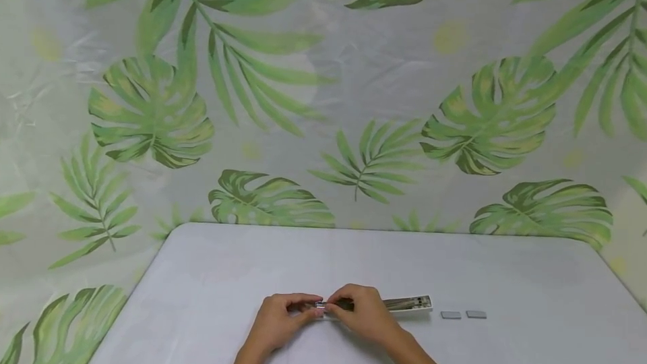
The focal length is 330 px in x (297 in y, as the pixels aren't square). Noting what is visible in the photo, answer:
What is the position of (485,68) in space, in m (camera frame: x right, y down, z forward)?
(0.265, -0.206, 0.528)

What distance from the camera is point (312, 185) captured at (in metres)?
0.70

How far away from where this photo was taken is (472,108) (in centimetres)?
57.4

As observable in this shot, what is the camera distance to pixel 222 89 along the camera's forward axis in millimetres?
578

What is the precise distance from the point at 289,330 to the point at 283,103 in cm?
43.5

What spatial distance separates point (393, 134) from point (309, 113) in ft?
0.53

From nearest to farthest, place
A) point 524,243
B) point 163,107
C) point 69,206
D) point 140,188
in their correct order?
point 69,206
point 163,107
point 140,188
point 524,243

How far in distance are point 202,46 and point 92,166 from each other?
29.1cm

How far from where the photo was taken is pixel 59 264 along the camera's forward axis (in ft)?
1.53

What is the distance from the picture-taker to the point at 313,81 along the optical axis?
1.750ft

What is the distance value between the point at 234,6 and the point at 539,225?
2.636 feet

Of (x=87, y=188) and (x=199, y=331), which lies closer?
(x=87, y=188)

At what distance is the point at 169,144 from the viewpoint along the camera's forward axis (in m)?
0.65

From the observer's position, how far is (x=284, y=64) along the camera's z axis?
522 mm

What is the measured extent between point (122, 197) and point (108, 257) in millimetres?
121

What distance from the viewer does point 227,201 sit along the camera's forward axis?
76.9 cm

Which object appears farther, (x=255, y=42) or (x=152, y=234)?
(x=152, y=234)

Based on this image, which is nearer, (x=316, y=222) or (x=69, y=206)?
(x=69, y=206)

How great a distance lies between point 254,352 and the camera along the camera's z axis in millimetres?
508

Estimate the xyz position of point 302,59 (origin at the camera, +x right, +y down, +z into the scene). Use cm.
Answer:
(-3.3, -21.6, 51.0)

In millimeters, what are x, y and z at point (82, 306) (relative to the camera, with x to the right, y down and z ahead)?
(-377, 216, 512)

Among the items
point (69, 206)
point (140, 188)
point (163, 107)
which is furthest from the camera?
point (140, 188)

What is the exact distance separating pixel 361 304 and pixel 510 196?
41.5 cm
